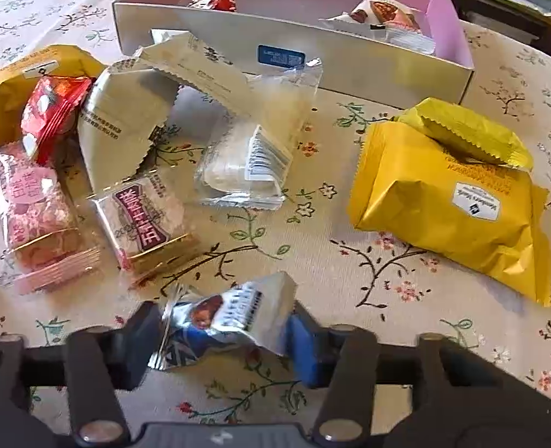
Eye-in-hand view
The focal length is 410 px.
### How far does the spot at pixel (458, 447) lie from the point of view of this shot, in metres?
0.051 metres

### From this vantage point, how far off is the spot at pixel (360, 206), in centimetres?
18.1 centimetres

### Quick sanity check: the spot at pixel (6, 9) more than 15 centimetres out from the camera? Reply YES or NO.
YES

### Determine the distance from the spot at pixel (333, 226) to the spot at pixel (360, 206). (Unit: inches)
0.9 inches

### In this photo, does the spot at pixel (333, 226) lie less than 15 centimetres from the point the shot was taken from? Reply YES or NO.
NO

